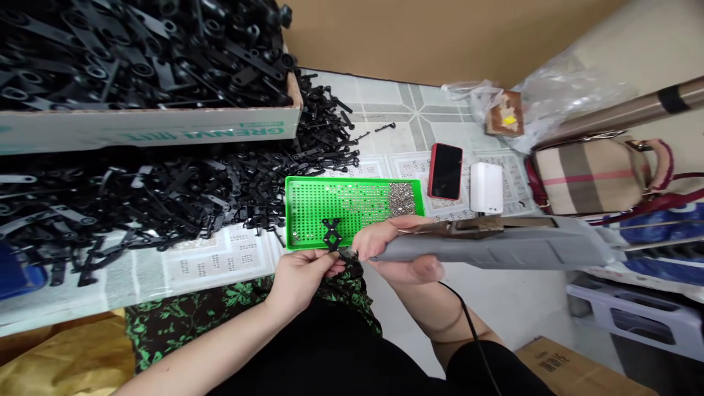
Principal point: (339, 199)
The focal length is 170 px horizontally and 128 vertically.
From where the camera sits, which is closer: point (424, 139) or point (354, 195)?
point (354, 195)

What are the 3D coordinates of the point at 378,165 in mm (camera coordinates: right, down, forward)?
(79, -93, 349)

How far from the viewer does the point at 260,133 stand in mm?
166

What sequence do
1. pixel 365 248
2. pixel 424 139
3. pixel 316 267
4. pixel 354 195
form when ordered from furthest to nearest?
pixel 424 139, pixel 354 195, pixel 316 267, pixel 365 248

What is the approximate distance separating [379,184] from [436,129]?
0.813 ft

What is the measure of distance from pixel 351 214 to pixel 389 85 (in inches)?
15.54

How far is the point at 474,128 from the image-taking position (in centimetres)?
43.0

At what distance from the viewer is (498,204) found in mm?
380

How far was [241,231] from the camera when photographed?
0.888ft

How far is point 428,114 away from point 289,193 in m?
0.404

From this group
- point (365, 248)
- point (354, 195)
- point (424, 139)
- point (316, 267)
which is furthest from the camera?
point (424, 139)

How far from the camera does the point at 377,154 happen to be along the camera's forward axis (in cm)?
35.2

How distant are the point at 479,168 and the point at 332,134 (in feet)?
1.122

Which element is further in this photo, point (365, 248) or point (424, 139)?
point (424, 139)

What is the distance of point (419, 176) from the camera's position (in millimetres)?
370

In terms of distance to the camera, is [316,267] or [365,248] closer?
[365,248]

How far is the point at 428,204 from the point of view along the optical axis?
36.6cm

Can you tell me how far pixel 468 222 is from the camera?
0.119 meters

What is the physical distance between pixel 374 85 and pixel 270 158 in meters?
0.339

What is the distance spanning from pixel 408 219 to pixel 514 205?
1.569 feet

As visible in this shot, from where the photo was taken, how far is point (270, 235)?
27.9 cm

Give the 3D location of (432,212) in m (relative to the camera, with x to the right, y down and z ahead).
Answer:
(0.198, 0.037, 0.366)

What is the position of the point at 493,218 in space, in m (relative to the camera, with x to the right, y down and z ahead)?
(0.099, 0.016, 0.110)
